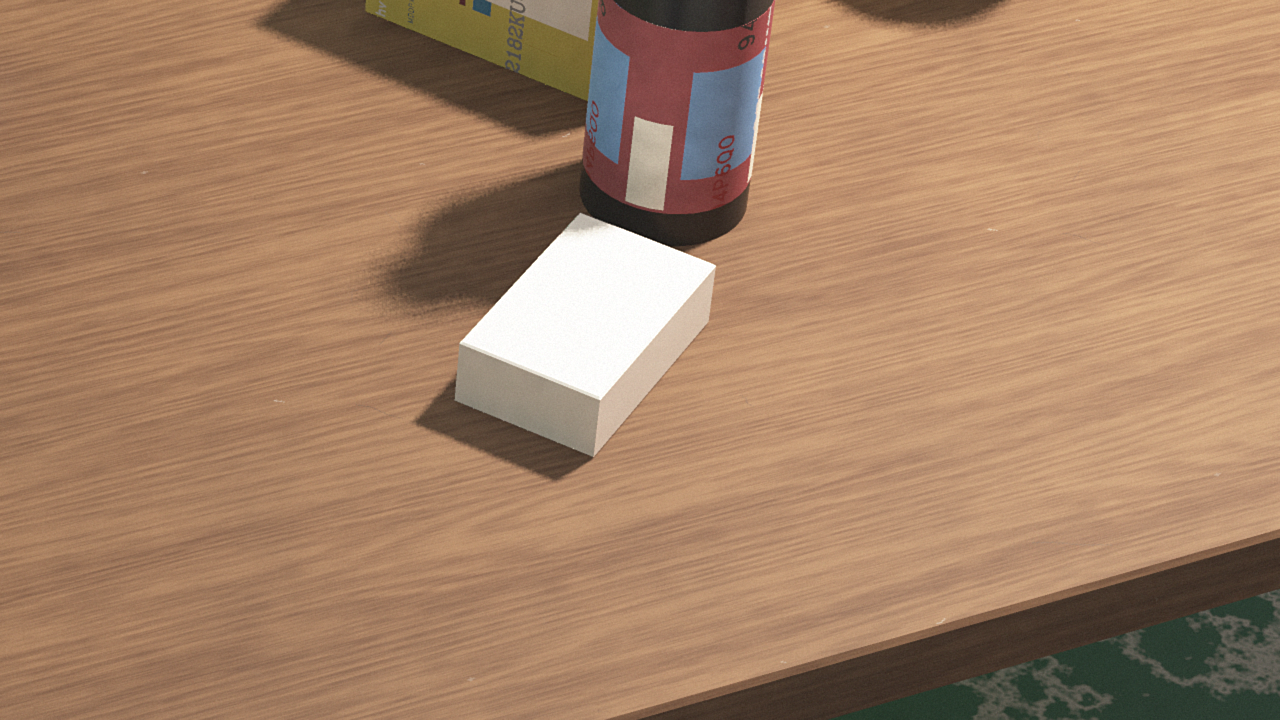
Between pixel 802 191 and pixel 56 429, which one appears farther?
pixel 802 191

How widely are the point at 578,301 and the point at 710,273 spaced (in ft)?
0.172

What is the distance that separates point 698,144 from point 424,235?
0.107 metres

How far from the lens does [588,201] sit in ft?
5.081

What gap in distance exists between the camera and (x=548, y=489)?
142.8 centimetres

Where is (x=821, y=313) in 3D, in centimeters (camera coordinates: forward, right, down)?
(151.7, 6.6, -1.7)

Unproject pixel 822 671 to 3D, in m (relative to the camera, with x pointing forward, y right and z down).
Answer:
(1.377, 0.060, 0.102)

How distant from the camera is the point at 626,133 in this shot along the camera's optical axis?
1.514 metres

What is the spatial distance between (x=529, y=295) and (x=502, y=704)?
18.0 centimetres

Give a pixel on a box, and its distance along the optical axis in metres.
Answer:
[584, 334], 1.452 metres

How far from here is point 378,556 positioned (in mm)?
1394

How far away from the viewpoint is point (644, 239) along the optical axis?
4.910ft

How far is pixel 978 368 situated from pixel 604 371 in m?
0.148

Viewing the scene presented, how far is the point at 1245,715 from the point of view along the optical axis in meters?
2.456

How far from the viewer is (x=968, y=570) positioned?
141.6 cm

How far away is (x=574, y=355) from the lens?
144.2cm
